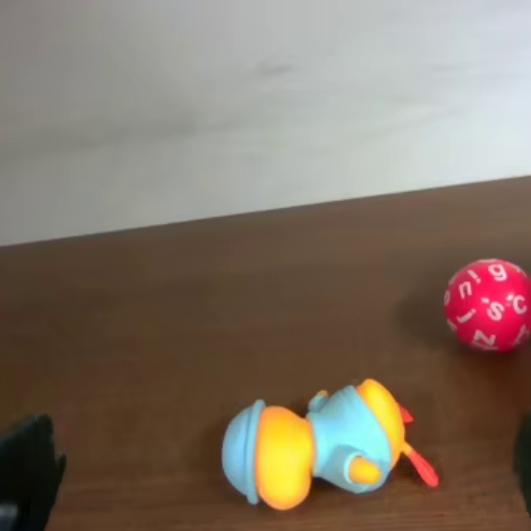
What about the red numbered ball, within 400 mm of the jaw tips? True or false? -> True.
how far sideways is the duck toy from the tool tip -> About 26 mm right.
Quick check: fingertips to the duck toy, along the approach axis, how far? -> 112 mm in the pointing direction.
